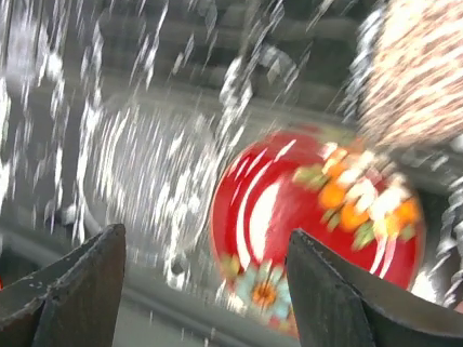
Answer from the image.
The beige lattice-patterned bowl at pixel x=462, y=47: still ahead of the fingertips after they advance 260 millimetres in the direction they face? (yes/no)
No.
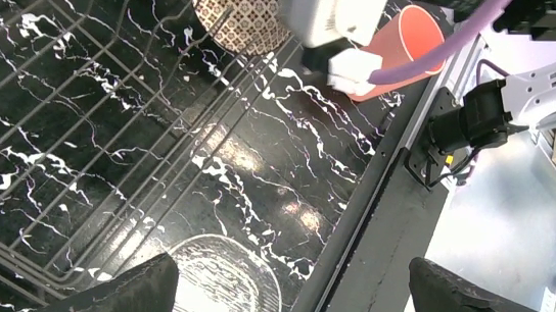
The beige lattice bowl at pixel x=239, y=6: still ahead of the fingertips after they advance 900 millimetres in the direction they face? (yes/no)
No.
